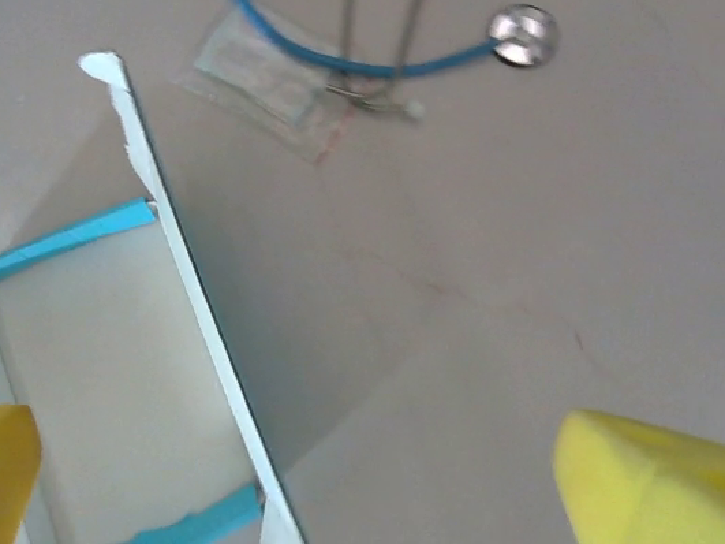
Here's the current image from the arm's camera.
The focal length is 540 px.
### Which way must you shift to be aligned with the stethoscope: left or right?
Right

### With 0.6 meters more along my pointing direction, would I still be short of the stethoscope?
No

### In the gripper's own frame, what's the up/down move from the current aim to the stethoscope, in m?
0.033 meters up

